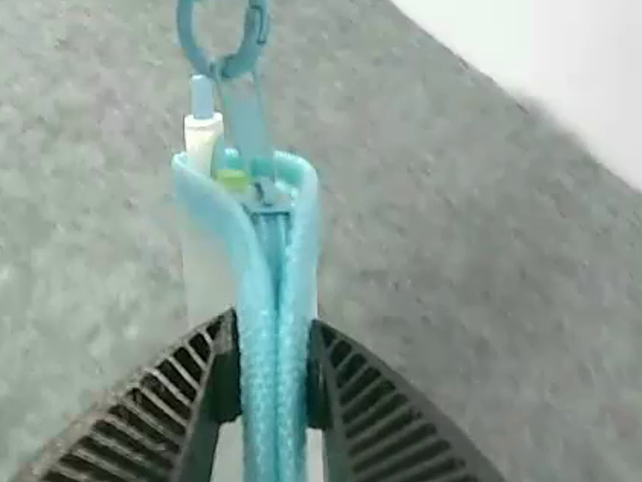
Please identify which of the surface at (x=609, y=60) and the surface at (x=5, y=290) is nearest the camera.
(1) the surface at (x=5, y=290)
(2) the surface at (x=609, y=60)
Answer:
1
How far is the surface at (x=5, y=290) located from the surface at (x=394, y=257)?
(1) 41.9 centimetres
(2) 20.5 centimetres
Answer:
2
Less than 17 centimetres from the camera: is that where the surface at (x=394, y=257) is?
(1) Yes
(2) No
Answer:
2
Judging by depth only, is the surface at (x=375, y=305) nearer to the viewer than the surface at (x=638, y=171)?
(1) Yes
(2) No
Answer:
1
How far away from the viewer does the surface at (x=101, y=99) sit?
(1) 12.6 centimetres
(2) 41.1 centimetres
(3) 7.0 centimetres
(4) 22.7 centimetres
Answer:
2
